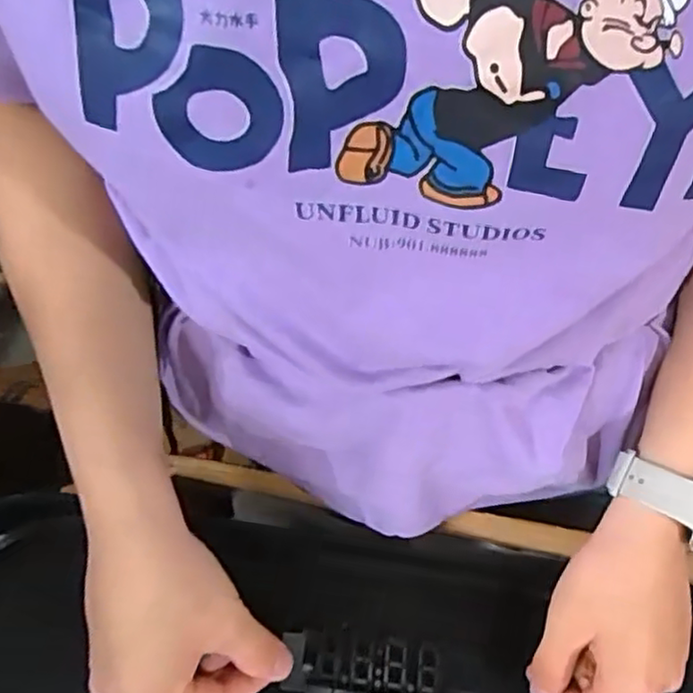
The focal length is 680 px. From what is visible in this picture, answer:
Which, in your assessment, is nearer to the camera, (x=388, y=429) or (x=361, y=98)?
(x=361, y=98)

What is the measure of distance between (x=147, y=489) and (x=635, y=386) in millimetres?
237

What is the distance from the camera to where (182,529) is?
1.040 ft

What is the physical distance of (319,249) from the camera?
22.4cm

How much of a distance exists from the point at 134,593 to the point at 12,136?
215 millimetres

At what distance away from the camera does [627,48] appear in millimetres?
159

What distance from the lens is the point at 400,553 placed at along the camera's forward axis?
44.6 centimetres

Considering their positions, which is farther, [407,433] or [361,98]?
[407,433]

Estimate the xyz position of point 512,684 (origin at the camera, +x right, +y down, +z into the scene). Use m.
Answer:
(0.105, 0.209, 0.401)

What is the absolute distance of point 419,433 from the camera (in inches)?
12.09

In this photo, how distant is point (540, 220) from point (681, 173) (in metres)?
0.042

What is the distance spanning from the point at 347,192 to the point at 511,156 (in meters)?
0.050

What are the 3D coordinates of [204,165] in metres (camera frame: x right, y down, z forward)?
(-0.039, -0.051, 0.204)

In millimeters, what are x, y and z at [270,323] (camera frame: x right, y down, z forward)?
(-26, -8, 263)

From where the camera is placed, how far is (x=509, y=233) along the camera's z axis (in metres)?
0.207

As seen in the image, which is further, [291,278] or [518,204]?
[291,278]

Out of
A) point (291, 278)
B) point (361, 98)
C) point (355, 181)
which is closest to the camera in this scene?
point (361, 98)

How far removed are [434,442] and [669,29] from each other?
7.83 inches

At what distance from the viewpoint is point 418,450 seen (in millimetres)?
314

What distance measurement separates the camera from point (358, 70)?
17.6 cm

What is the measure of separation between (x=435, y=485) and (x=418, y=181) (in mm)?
179

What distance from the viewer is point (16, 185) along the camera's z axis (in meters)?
0.338

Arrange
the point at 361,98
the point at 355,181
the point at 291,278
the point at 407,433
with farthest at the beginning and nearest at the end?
the point at 407,433, the point at 291,278, the point at 355,181, the point at 361,98
